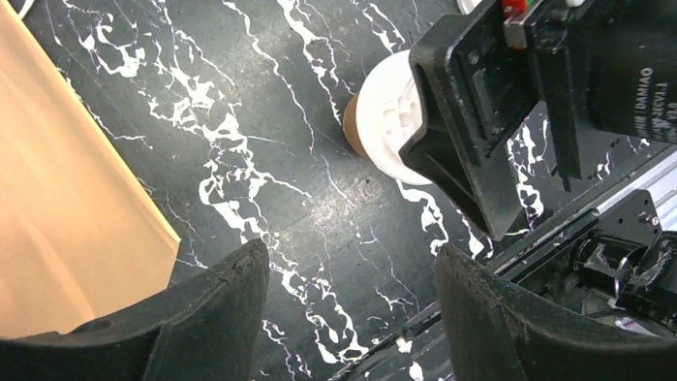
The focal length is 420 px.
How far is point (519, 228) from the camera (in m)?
0.433
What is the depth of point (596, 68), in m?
0.140
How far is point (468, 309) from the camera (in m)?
0.108
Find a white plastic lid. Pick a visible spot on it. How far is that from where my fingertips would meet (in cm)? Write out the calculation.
Where the fingertips would meet: at (349, 250), depth ~ 14.9 cm
White plastic lid: at (388, 109), depth ~ 26.1 cm
Ahead = object depth - fingertip depth = 26.1 - 14.9 = 11.2 cm
Right of the fingertips ~ 2.2 cm
Down from the fingertips ~ -7.5 cm
Distance = sqrt(ahead**2 + right**2 + down**2) = sqrt(11.2**2 + 2.2**2 + (-7.5)**2) = 13.7 cm
